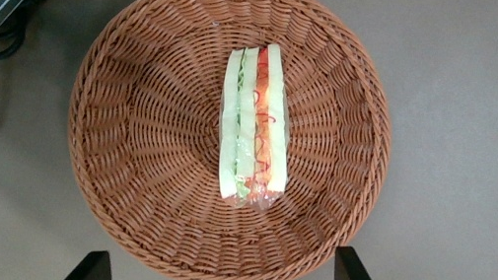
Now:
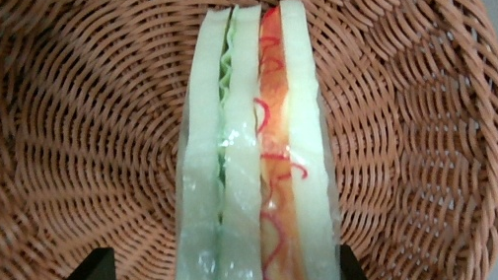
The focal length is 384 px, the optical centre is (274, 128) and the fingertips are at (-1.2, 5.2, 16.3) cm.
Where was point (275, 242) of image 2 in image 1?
[260, 145]
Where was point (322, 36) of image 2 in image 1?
[292, 62]
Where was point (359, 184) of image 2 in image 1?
[315, 143]
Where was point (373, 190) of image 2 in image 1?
[324, 147]
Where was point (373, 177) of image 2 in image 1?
[323, 140]
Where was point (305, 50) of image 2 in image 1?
[278, 68]
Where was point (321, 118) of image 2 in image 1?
[283, 98]
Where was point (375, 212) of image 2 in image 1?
[327, 161]
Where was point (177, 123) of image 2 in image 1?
[215, 109]
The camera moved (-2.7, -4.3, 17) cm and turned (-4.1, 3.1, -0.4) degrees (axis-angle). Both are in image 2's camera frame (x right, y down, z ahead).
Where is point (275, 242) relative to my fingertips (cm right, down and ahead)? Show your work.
Same point in image 1: (260, 145)
Lens distortion: small
Without the rotation = (260, 145) rotated by (4.1, -3.1, 0.4) degrees = (239, 117)
Shift in y = 117 - 242 = -125 px
Pixels from centre = 117 - 128 = -11 px
Depth = (focal length * move down - pixels from centre * move ahead) / shift = (384 * (-4.3) - (-11) * 17) / (-125) = (-1651.2 - (-187)) / (-125) = -1464.2 / (-125) = 11.7 cm
Right of the camera = (x - centre x) * depth / focal length = (275 - 274) * 11.7 / 384 = 0.0 cm
Down from the camera = (y - centre y) * depth / focal length = (242 - 128) * 11.7 / 384 = 3.5 cm
Offset = (right, down, depth) - fingertips = (0.0, 3.5, 11.7) - (-1.2, 5.2, 16.3) = (1.2, -1.7, -4.6) cm
If I closed now, would that point be between the fingertips? no
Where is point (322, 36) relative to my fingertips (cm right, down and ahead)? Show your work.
Same point in image 1: (292, 62)
Lens distortion: small
Without the rotation = (292, 62) rotated by (4.1, -3.1, 0.4) degrees = (272, 33)
Shift in x = 272 - 322 = -50 px
Pixels from centre = 272 - 274 = -2 px
Depth = (focal length * move right - pixels from centre * move ahead) / shift = (384 * (-2.7) - (-2) * 17) / (-50) = (-1036.8 - (-34)) / (-50) = -1002.8 / (-50) = 20.1 cm
Right of the camera = (x - centre x) * depth / focal length = (322 - 274) * 20.1 / 384 = 2.5 cm
Down from the camera = (y - centre y) * depth / focal length = (36 - 128) * 20.1 / 384 = -4.8 cm
Offset = (right, down, depth) - fingertips = (2.5, -4.8, 20.1) - (-1.2, 5.2, 16.3) = (3.7, -10.0, 3.8) cm
If I closed now, would that point be between the fingertips? no
